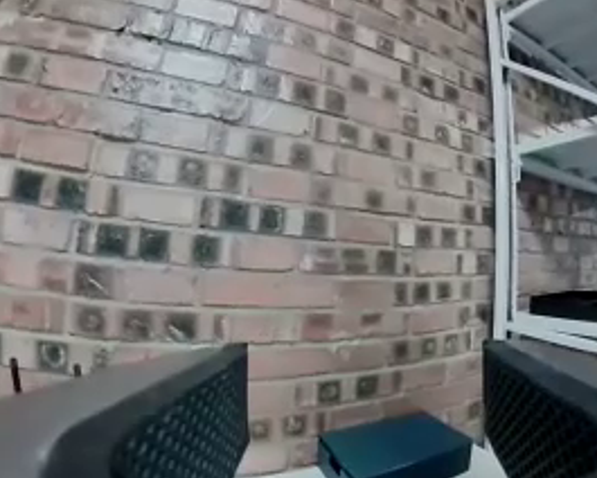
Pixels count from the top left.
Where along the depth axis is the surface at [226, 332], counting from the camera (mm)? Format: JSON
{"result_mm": 562}
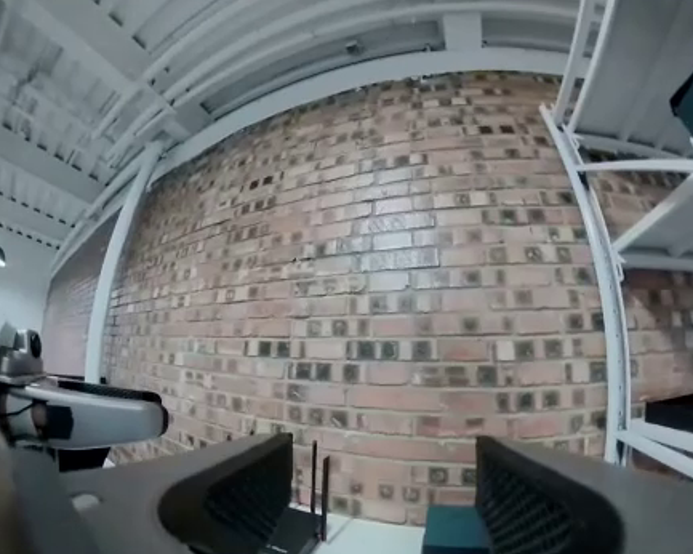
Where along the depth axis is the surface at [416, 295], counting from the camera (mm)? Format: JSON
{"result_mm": 595}
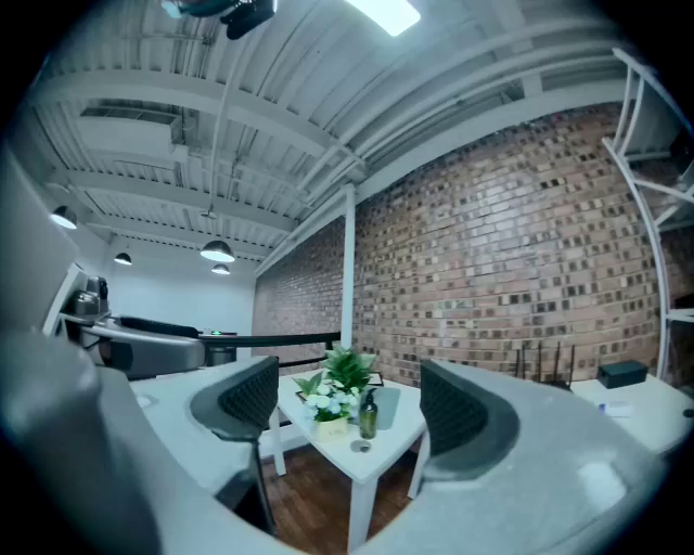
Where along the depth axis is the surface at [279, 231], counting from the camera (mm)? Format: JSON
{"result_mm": 2732}
